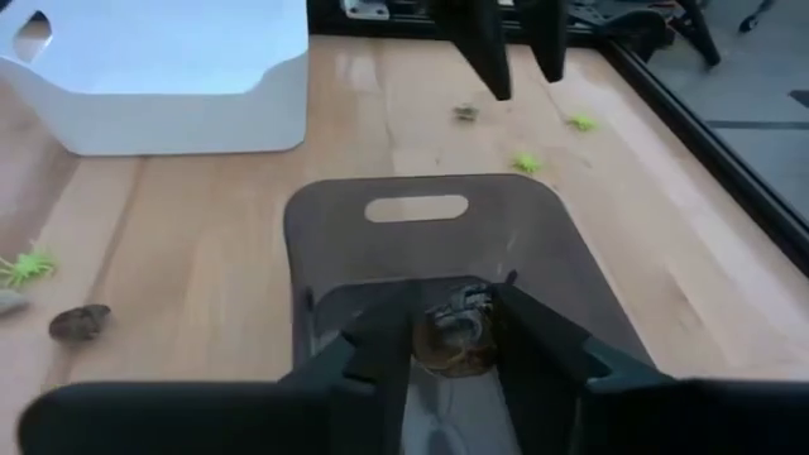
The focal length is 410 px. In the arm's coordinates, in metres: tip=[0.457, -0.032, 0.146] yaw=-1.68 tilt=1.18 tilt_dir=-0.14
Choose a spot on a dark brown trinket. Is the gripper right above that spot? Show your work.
Dark brown trinket: pixel (456, 340)
Where the gripper would land: (446, 298)
Gap right in the picture ≈ 0.001 m
Gap up in the picture ≈ -0.014 m
Picture right, in the arm's axes = (cos(yaw), sin(yaw)) = (cos(-1.68), sin(-1.68)) = (-0.109, -0.994)
Picture up, in the arm's axes = (-sin(yaw), cos(yaw)) = (0.994, -0.109)
Move = gap right * picture right + gap up * picture up = 0.001 * (-0.109, -0.994) + (-0.014) * (0.994, -0.109) = (-0.014, 0.001) m
Goal = tip + move = (0.457, -0.032) + (-0.014, 0.001) = (0.443, -0.031) m
Distance to move = sqrt((-0.014)^2 + 0.001^2) = 0.014 m
Lined up (within 0.02 m)? 0.014 < 0.02, so yes
